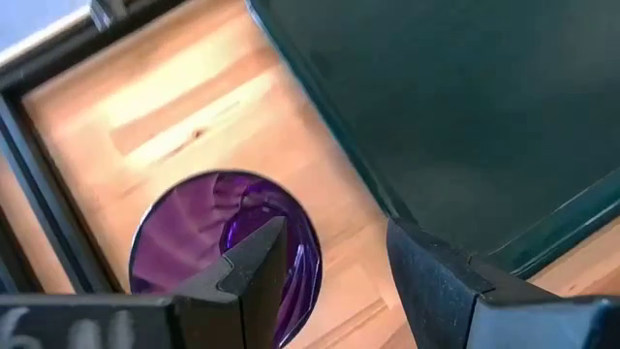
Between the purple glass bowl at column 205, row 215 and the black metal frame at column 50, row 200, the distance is 186 mm.
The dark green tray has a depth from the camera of 264 mm.
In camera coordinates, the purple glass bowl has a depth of 150 mm.
